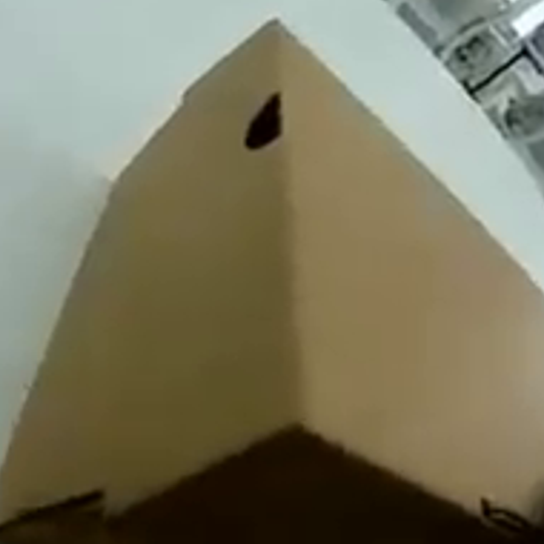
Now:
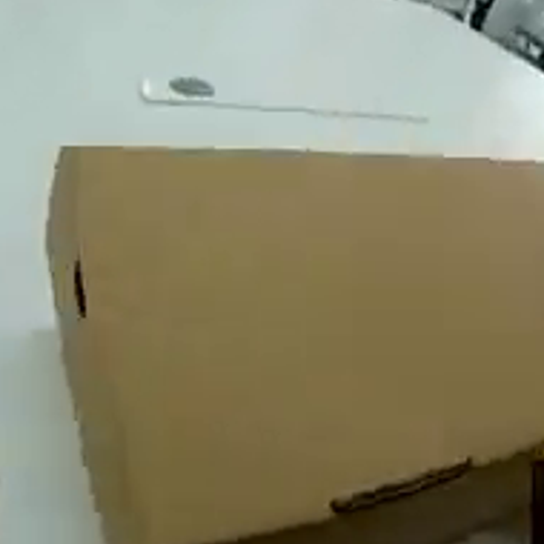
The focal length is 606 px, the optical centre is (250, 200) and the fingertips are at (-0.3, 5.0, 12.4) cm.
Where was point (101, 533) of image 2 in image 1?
[29, 406]
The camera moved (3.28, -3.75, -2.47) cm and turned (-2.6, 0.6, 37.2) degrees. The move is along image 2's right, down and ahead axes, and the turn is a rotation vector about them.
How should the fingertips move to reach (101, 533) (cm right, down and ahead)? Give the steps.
Same point in image 1: (29, 406)
Lens distortion: too large to triangulate
Depth ≈ 18.0 cm
Right of the camera ≈ -5.1 cm
Down from the camera ≈ 11.4 cm
Offset = (right, down, depth) - fingertips = (-5.1, 11.4, 18.0) - (-0.3, 5.0, 12.4) = (-4.8, 6.4, 5.6) cm
Between the fingers? no
